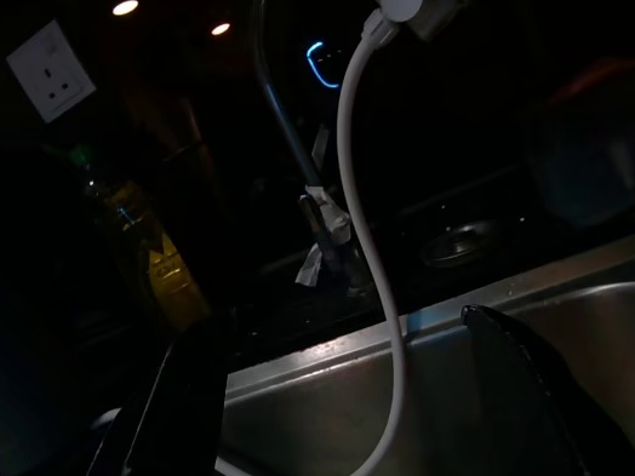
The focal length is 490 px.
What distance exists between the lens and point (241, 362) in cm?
49.6

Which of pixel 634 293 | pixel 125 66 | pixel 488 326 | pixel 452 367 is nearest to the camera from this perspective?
pixel 488 326

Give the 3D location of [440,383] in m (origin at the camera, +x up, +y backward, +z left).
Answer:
(-0.126, -0.419, -0.106)

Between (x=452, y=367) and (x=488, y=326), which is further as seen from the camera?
(x=452, y=367)

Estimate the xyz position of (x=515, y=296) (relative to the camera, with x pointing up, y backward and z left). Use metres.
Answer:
(-0.047, -0.392, -0.159)

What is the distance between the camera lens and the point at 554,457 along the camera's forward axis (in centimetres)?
6.8

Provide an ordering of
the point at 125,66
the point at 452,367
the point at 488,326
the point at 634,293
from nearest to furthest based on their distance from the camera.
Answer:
the point at 488,326 < the point at 634,293 < the point at 452,367 < the point at 125,66

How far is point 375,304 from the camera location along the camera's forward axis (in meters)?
0.462

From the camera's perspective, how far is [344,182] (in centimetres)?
38.7

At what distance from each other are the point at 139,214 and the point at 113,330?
0.579 feet

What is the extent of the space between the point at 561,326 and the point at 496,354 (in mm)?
332

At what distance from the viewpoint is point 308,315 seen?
0.509 meters

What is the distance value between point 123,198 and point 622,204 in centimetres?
46.0

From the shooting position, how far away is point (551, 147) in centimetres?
39.3

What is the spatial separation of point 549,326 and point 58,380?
1.470 ft

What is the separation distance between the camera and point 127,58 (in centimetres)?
51.9

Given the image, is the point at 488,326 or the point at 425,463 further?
the point at 425,463

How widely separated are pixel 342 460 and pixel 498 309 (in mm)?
211

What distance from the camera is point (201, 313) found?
0.527 m

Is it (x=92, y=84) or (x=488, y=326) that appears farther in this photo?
(x=92, y=84)

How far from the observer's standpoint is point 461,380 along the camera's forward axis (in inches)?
16.31

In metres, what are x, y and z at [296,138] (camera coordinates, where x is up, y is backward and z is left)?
(0.092, -0.450, 0.020)

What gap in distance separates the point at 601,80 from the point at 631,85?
0.067ft
